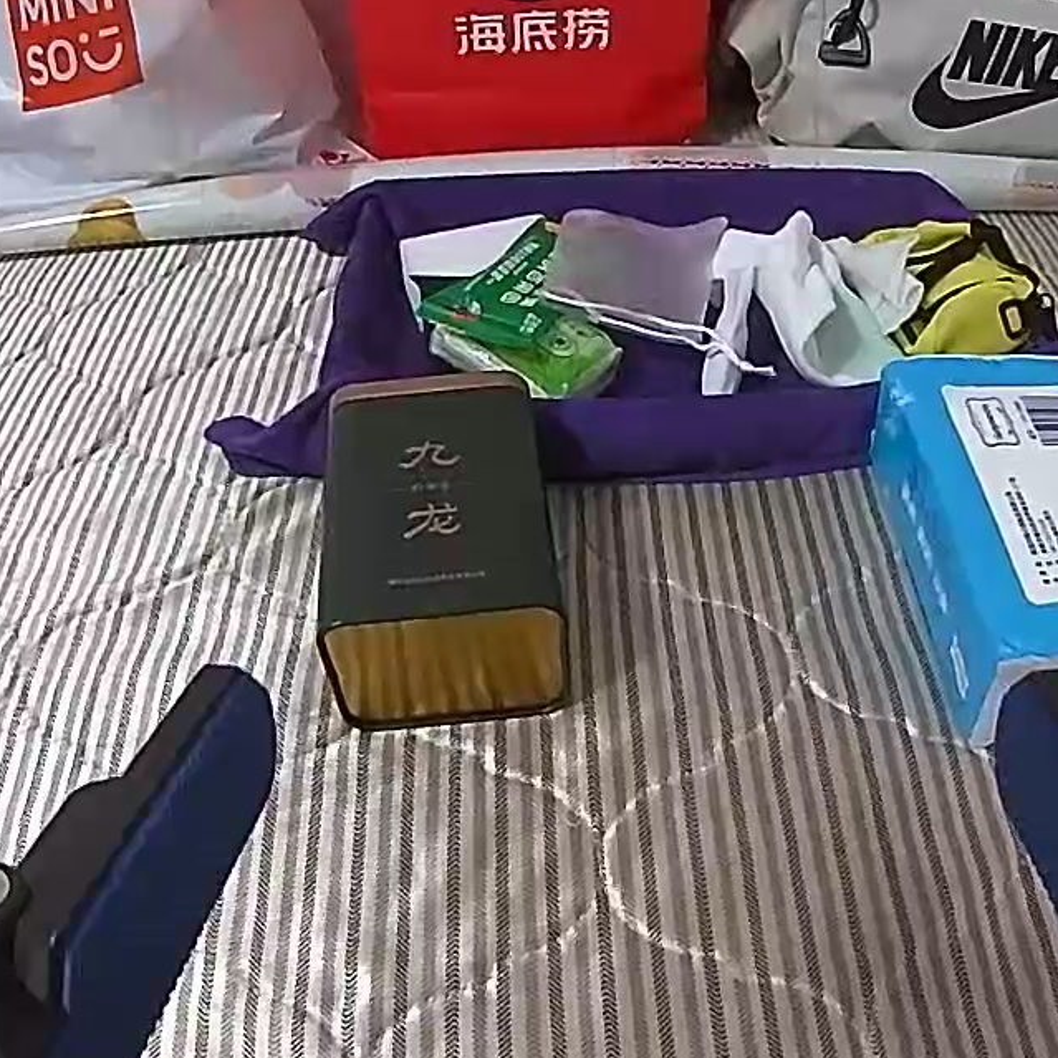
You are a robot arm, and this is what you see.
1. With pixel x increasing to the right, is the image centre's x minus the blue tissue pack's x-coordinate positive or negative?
negative
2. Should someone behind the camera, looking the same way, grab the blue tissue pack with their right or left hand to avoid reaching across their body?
right
